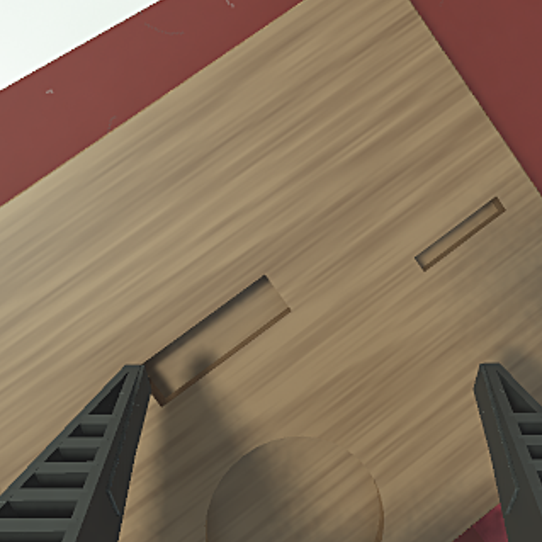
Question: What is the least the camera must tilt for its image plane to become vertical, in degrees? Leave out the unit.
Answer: 84

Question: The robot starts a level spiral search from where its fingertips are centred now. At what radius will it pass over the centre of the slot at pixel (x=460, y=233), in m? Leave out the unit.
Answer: 0.06

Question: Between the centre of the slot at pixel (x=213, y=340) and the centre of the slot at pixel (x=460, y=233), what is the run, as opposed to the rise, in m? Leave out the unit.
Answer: 0.07

